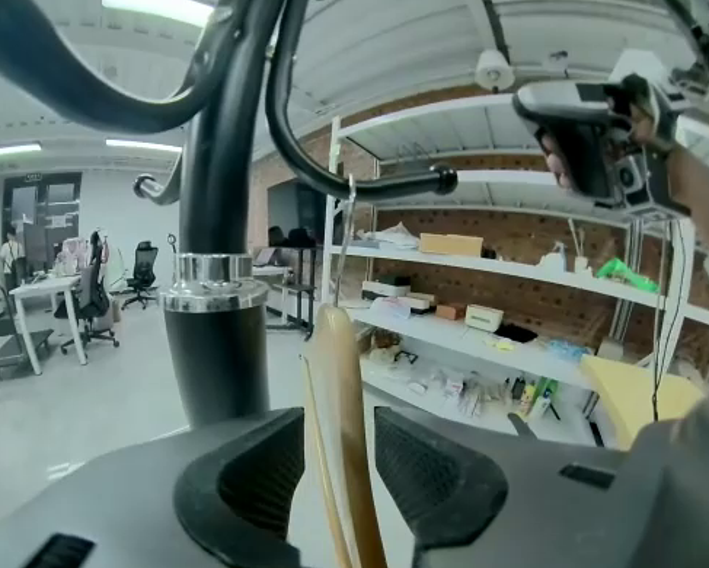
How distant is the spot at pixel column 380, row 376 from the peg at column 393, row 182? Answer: Around 146 cm, point to point.
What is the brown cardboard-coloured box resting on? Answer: It is resting on a white shelf in front of a brick wall.
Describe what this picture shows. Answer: A gripper with black textured jaws is around a wooden hanger on a black stand with curved arms, in a bright room with white shelves, desks and office chairs.
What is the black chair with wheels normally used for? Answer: It is normally used for sitting on, such as while working at a desk.
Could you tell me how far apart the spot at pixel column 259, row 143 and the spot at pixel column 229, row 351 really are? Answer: It comes to 427 cm.
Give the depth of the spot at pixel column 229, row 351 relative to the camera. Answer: 8 cm from the camera.
